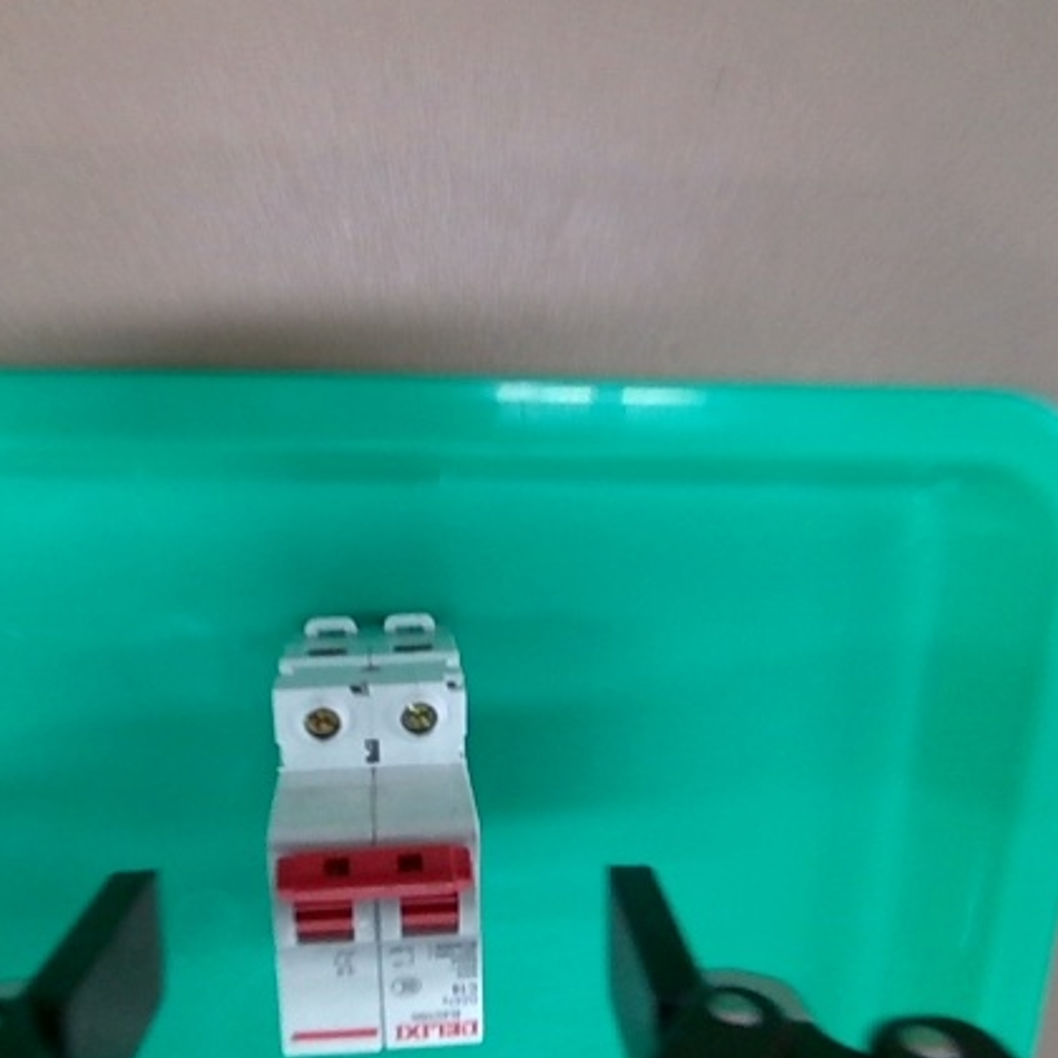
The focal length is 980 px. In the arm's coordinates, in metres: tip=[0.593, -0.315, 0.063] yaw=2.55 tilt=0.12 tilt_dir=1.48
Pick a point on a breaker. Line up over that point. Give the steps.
Breaker: at (373, 868)
Spot straight below the gripper: (381, 903)
Offset right in the picture ≈ -0.001 m
Offset up in the picture ≈ 0.007 m
Picture right, in the arm's axes = (cos(yaw), sin(yaw)) = (cos(2.55), sin(2.55)) = (-0.830, 0.558)
Picture up, in the arm's axes = (-sin(yaw), cos(yaw)) = (-0.558, -0.830)
Move = offset right × picture right + offset up × picture up = -0.001 × (-0.830, 0.558) + 0.007 × (-0.558, -0.830) = (-0.003, -0.006) m
Goal = tip + move = (0.593, -0.315) + (-0.003, -0.006) = (0.590, -0.321) m
Distance to move = √((-0.003)² + (-0.006)²) = 0.007 m
Lined up already (within 0.02 m)? 0.007 < 0.02, so yes
